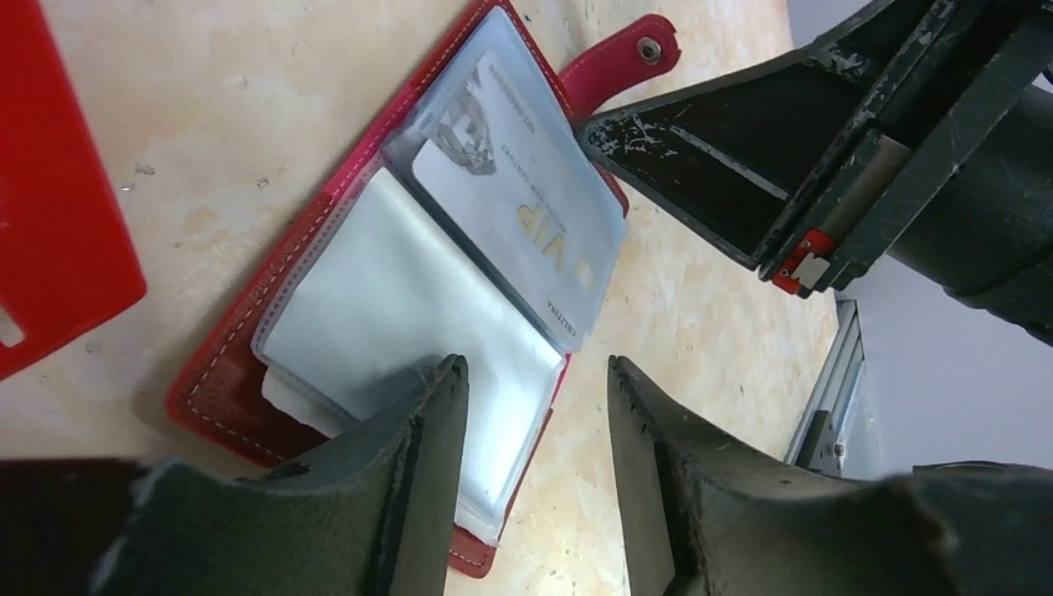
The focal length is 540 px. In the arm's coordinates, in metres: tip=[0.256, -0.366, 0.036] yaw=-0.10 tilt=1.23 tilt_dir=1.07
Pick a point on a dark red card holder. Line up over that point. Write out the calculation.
Dark red card holder: pixel (217, 404)
Where the gripper would land: (496, 369)
Error right in the image ≈ -0.072 m
Error up in the image ≈ -0.010 m
Image right, in the arm's axes = (cos(yaw), sin(yaw)) = (cos(-0.10), sin(-0.10)) = (0.995, -0.100)
Image up, in the arm's axes = (-sin(yaw), cos(yaw)) = (0.100, 0.995)
Move = error right × image right + error up × image up = -0.072 × (0.995, -0.100) + (-0.010) × (0.100, 0.995) = (-0.073, -0.003) m
New position = tip + move = (0.256, -0.366) + (-0.073, -0.003) = (0.183, -0.369) m
Length of the move = √((-0.073)² + (-0.003)²) = 0.073 m
Lined up before the move (within 0.02 m)? 0.073 ≥ 0.02, so no
